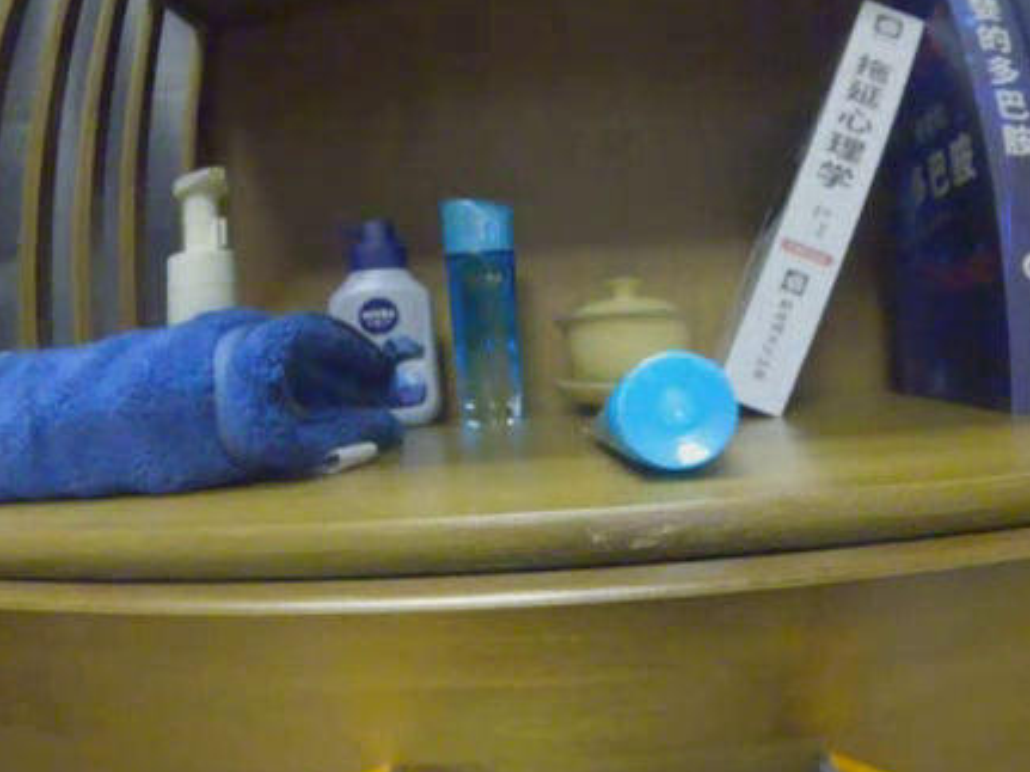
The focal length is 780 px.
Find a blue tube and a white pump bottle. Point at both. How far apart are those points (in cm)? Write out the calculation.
Blue tube: at (667, 412), depth: about 19.4 cm
White pump bottle: at (201, 252), depth: about 38.6 cm
Gap in the image plane: about 27.9 cm
Depth gap = 38.6 - 19.4 = 19.2 cm
Straight-line distance = sqrt(gap in the image plane^2 + depth gap^2) = sqrt(27.9^2 + 19.2^2) = 33.9 cm
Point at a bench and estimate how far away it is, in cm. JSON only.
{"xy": [973, 467], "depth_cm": 18.4}
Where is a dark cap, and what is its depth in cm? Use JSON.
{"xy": [376, 244], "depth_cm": 42.6}
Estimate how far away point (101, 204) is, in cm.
34.2
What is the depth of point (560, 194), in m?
0.488
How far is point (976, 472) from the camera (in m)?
0.176
